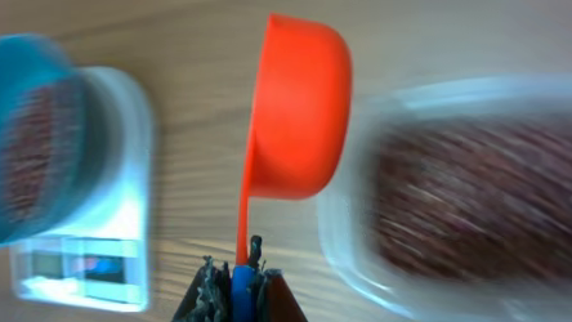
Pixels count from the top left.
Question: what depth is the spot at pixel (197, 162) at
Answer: 357 mm.

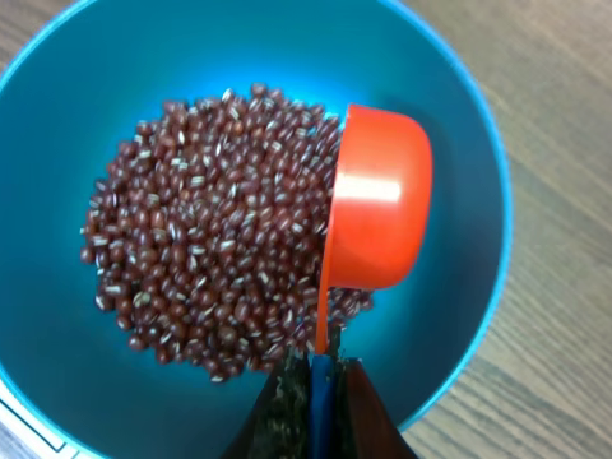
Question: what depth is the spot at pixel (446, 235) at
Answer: 158 mm.

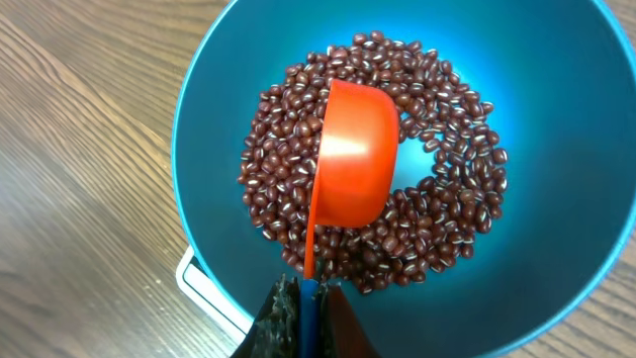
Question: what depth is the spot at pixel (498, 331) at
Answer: 108 mm.

